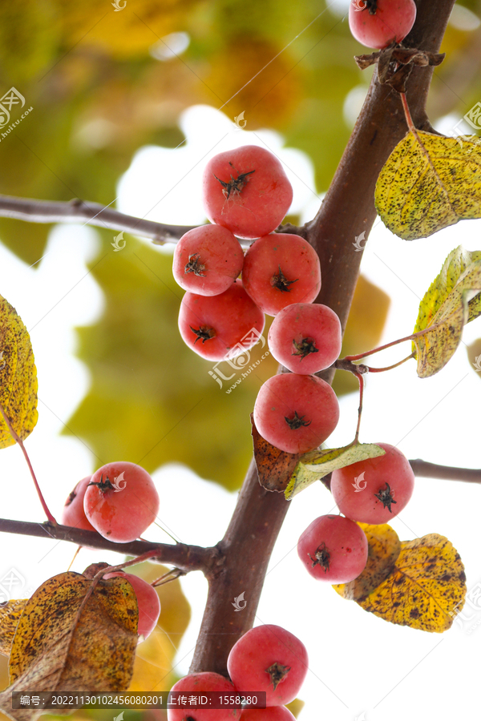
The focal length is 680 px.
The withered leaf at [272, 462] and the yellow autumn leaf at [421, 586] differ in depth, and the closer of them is the withered leaf.
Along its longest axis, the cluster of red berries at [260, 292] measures 2.7in.
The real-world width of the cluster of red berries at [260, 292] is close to 1.3in.
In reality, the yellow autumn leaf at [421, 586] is 1.0in wide.
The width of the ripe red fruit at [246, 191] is 0.8in.
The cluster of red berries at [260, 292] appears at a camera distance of 6.1in.
